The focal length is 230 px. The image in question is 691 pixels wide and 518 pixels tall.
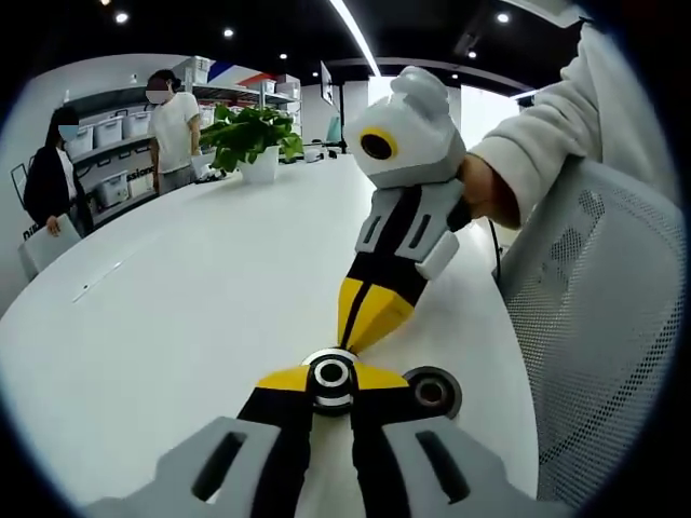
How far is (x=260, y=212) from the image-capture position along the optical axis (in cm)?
43.6

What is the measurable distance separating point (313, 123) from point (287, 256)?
572.6 centimetres

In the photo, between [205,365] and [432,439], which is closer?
[432,439]

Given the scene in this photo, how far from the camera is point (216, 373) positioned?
0.13m

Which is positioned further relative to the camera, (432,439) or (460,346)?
(460,346)

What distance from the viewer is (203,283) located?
22.9 cm

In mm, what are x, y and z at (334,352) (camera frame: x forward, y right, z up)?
(136, -4, -56)

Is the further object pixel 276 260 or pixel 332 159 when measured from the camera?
pixel 332 159

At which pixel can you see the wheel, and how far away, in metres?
(329, 377), 0.121 metres

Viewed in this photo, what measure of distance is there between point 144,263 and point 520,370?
0.49m

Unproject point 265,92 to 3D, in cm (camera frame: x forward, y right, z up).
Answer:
(264.7, -115.6, 262.7)

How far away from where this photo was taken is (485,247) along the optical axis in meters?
0.30

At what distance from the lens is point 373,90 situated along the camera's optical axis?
421.9 cm

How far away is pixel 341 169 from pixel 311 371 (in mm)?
904

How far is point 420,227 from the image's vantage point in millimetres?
141

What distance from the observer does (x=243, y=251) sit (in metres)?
0.29

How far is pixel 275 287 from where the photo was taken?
0.738 ft

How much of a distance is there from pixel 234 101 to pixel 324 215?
3503 millimetres
